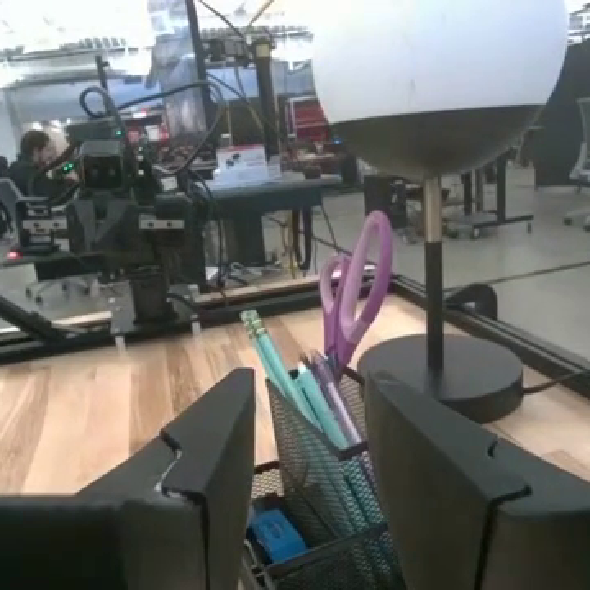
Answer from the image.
Q: the organizer at (318,484) less than 300 millimetres from the end effector fingertips
A: Yes.
Q: What's the left-right and up-down distance between where the gripper is pointing and the blue eraser at (276,533) in mm?
A: 1 millimetre left / 193 millimetres down.
Q: How far must the jaws travel forward to reach the level of the blue eraser at (276,533) in mm?
A: 157 millimetres.
